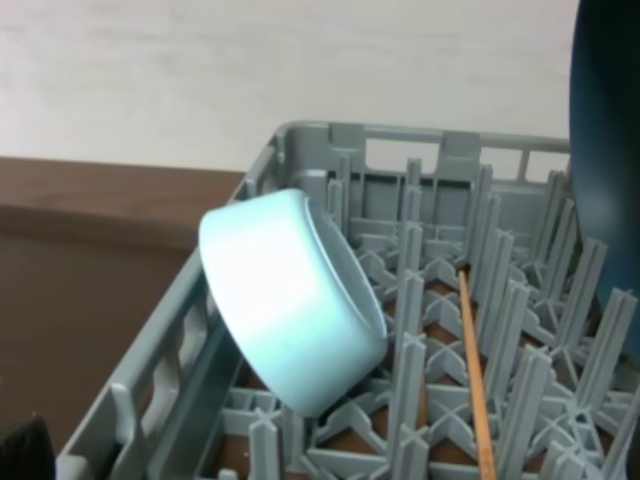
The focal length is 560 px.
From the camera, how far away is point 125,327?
0.384m

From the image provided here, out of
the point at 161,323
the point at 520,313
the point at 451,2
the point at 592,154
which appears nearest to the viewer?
the point at 161,323

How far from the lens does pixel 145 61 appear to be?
1.937 ft

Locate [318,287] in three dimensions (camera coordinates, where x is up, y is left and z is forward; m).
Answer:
(-0.020, 0.000, 0.240)

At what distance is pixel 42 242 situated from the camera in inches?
19.03

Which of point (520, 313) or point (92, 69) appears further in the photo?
point (92, 69)

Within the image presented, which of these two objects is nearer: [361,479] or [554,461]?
[554,461]

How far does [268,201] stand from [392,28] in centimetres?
34.5

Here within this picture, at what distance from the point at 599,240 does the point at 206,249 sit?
0.729ft

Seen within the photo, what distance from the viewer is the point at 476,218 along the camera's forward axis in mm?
456

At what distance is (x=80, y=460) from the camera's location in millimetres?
175

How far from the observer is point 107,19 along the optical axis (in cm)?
57.6

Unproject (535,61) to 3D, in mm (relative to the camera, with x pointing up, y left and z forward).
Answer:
(175, -212, 544)

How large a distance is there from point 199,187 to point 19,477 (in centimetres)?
52.9

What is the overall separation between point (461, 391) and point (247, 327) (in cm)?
14.6

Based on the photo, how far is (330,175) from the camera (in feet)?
1.616

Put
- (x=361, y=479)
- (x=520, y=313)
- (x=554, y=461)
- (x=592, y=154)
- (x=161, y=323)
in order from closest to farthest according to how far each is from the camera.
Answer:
(x=554, y=461) < (x=161, y=323) < (x=361, y=479) < (x=520, y=313) < (x=592, y=154)

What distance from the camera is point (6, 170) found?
0.626 metres

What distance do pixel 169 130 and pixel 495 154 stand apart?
1.136 ft

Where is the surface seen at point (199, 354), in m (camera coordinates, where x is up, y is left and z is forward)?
(-0.056, 0.058, 0.272)

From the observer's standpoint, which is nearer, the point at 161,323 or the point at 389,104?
the point at 161,323

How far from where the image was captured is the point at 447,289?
1.390 feet

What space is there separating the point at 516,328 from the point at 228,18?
426 mm
